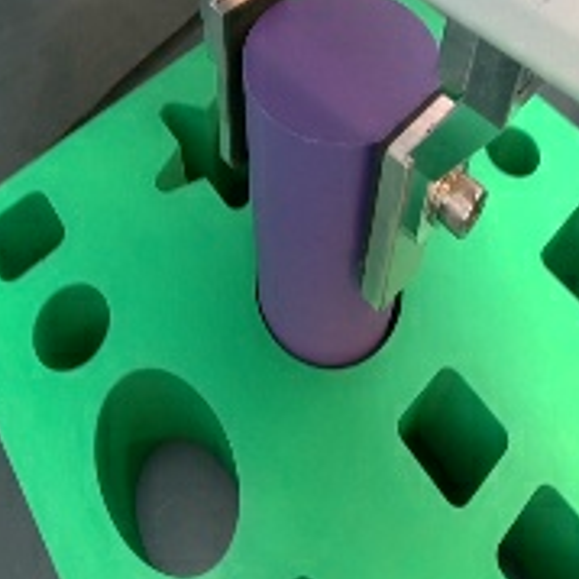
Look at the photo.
Operator: depth from camera for pixel 525,357
Answer in a sentence.
Robot: Seen from the camera, pixel 525,357 lies at a depth of 17.0 centimetres.
Operator: depth from camera for pixel 509,30
Answer in a sentence.
Robot: Seen from the camera, pixel 509,30 lies at a depth of 6.8 centimetres.
Operator: depth from camera for pixel 63,447
Answer in a sentence.
Robot: Seen from the camera, pixel 63,447 lies at a depth of 15.7 centimetres.
Operator: depth from camera for pixel 574,502
Answer in a sentence.
Robot: Seen from the camera, pixel 574,502 lies at a depth of 15.1 centimetres.
Operator: depth from camera for pixel 415,447
Answer in a sentence.
Robot: Seen from the camera, pixel 415,447 lies at a depth of 19.9 centimetres.
Operator: depth from camera for pixel 85,270
Answer in a sentence.
Robot: Seen from the camera, pixel 85,270 lies at a depth of 18.4 centimetres.
Operator: What's the distance to pixel 551,244 from the camera position? Answer in a sentence.
Robot: Seen from the camera, pixel 551,244 lies at a depth of 19.7 centimetres.
Operator: Report the point-to-point distance between pixel 415,447 and pixel 509,30. Answer in a sentence.
Robot: Pixel 415,447 and pixel 509,30 are 15.1 centimetres apart.
